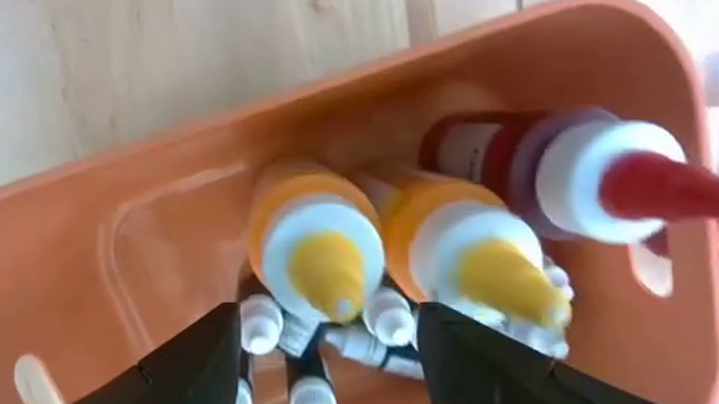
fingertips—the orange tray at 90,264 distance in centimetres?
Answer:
12.9 cm.
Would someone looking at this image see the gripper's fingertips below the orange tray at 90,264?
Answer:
Yes.
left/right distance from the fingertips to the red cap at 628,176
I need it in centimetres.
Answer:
Right by 6.0 cm.
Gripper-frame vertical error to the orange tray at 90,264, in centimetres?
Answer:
Down by 2.0 cm.
